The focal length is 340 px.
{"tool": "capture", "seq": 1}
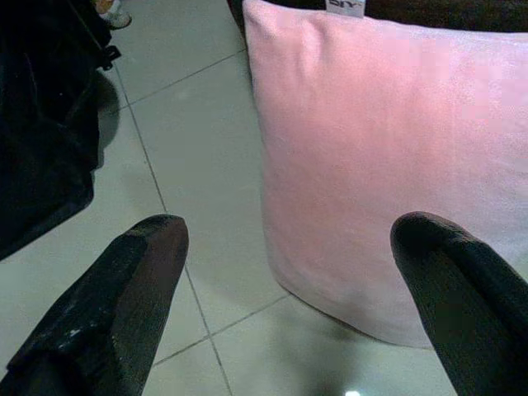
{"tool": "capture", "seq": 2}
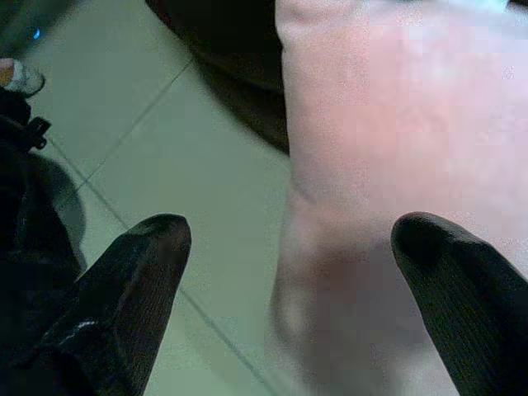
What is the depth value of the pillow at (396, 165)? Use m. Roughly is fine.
0.13 meters
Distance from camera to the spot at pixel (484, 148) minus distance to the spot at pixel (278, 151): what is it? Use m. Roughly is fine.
-0.41 meters
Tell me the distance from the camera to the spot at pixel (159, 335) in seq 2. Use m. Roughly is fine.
0.08 meters
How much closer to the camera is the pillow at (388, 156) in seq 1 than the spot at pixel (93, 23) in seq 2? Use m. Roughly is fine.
0.62 meters
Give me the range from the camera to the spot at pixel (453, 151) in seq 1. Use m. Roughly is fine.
0.21 meters
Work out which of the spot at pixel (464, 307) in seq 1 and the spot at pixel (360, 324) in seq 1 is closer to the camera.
the spot at pixel (464, 307) in seq 1
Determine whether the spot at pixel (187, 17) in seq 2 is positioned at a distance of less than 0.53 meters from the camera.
yes
